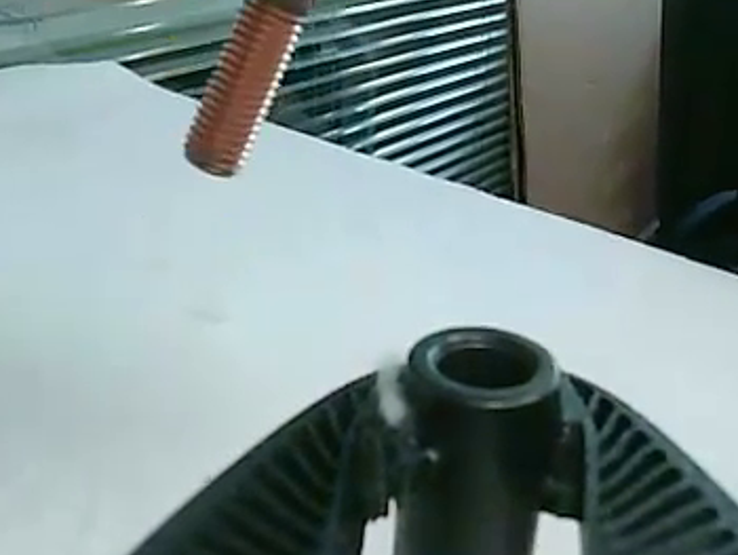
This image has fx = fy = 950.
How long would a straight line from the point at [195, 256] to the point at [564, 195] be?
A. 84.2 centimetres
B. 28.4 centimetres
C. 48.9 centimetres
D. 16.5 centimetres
A

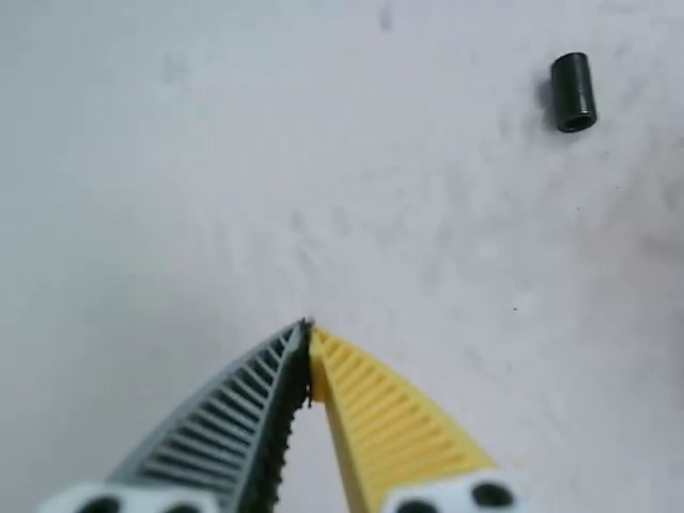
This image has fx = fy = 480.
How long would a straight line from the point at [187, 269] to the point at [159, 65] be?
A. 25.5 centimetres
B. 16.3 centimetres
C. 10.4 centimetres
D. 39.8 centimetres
B

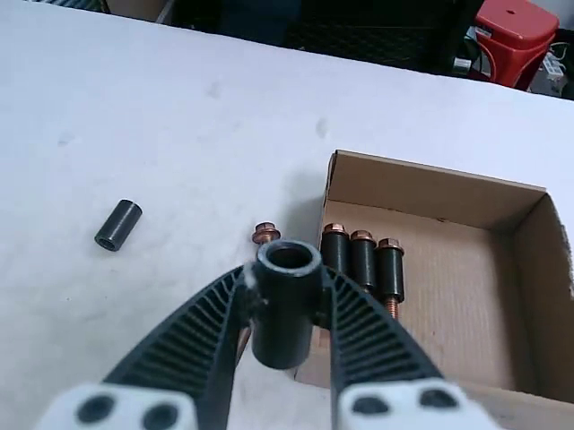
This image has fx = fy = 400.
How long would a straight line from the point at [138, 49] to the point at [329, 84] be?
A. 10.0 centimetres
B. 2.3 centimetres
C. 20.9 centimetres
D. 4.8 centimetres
C

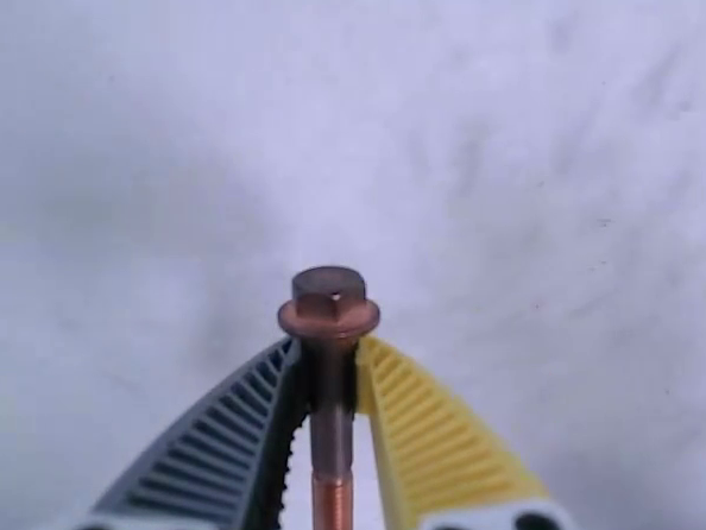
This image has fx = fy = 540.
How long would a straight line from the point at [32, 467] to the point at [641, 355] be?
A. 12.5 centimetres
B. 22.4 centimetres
B

